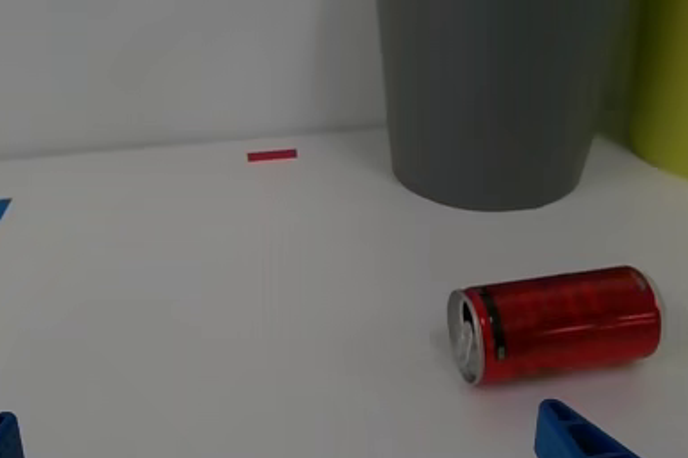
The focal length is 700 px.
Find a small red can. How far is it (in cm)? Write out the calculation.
Position in the image: (555, 321)
Opposite edges: (450, 341), (660, 311)
Size in pixels = sqrt((660 - 450)^2 + (341 - 311)^2) = 212 px
Real size ≈ 10.9 cm
Depth = focal length * real size / size in pixels = 700 * 10.9 / 212 = 36.0 cm
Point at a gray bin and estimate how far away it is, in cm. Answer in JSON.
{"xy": [503, 27], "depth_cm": 44.9}
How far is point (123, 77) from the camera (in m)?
0.645
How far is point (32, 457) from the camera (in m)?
0.358
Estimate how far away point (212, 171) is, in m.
0.627
